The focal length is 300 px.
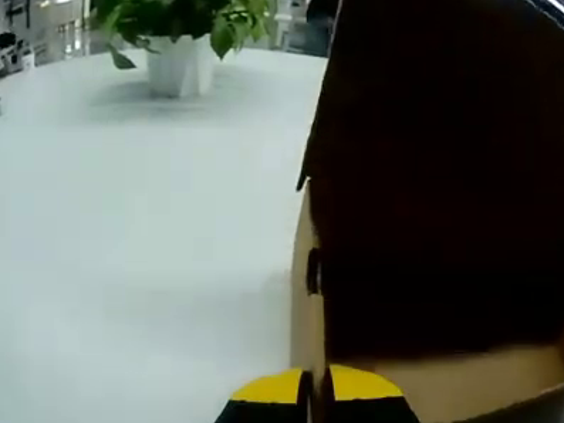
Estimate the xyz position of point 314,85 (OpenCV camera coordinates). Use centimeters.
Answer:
(7.3, -30.9, 68.6)

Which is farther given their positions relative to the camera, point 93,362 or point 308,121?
point 308,121

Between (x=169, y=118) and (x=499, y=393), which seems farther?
(x=169, y=118)

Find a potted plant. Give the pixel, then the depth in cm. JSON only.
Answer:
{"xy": [186, 4], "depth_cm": 38.4}

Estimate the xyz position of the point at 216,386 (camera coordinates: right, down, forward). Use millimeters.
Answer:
(-46, 114, 170)

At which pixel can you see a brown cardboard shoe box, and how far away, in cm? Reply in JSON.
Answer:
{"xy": [478, 381], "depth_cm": 16.0}

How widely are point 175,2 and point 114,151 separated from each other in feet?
0.833

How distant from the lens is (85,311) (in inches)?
7.69

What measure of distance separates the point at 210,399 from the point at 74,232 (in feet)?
0.716

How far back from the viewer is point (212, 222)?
288 millimetres

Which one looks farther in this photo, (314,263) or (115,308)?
(115,308)

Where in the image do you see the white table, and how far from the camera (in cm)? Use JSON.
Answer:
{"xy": [94, 239], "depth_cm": 25.3}

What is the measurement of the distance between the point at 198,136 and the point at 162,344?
308 mm

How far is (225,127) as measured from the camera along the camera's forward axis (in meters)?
0.450

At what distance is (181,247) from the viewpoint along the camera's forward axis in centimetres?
25.9

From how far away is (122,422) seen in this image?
139mm

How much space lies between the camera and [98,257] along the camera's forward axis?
237 millimetres

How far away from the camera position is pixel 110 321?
0.634 feet

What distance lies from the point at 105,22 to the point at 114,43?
0.092 meters

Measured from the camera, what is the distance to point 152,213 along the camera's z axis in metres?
0.288
